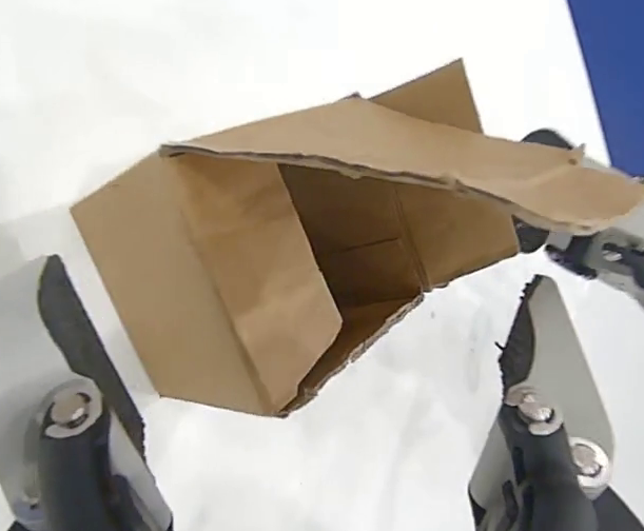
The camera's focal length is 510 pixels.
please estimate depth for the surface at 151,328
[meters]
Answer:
0.178
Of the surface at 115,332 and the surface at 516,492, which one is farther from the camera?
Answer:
surface at 115,332
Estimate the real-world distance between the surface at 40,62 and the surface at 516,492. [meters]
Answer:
0.200
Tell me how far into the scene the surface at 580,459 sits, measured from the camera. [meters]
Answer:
0.080
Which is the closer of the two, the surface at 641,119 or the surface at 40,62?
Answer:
surface at 40,62
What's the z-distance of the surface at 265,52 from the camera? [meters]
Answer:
0.252
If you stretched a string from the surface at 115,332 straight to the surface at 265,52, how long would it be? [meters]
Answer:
0.152
